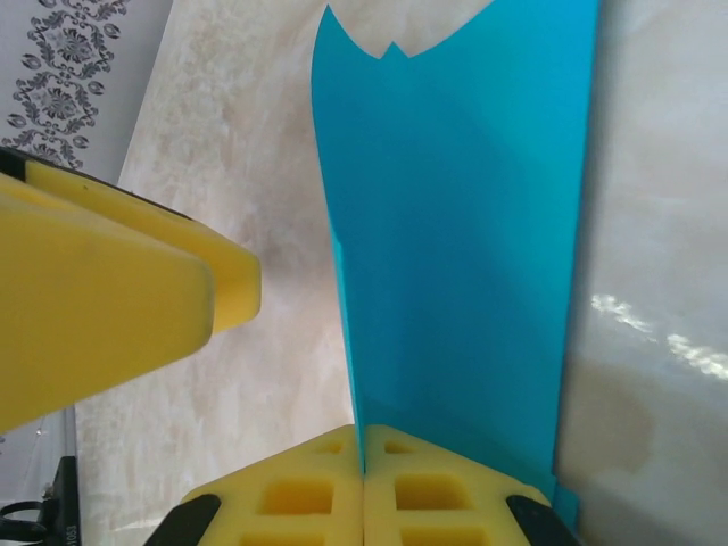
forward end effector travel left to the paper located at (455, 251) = 0.03 m
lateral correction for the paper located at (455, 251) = right
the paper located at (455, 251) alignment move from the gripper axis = right: 0.02 m, up: 0.03 m
